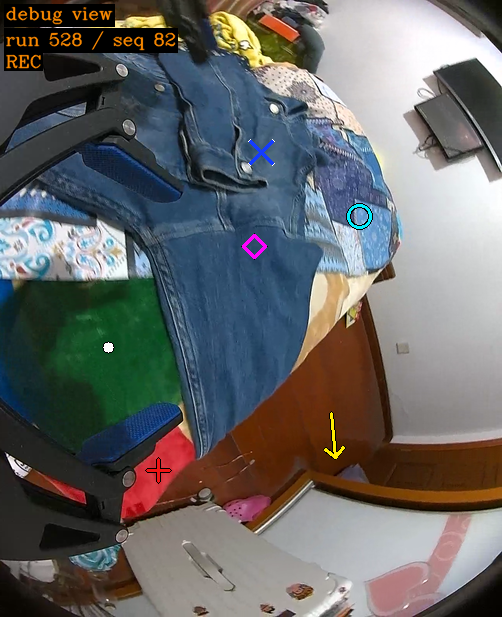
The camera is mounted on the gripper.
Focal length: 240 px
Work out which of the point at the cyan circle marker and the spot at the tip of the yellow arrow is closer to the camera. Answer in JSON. {"answer": "point at the cyan circle marker"}
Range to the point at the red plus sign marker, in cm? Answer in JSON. {"answer_cm": 16.9}
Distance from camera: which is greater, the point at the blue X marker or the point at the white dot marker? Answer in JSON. {"answer": "point at the blue X marker"}
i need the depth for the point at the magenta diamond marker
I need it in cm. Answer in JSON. {"answer_cm": 24.2}
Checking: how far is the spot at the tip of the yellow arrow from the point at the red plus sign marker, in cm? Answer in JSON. {"answer_cm": 132.1}
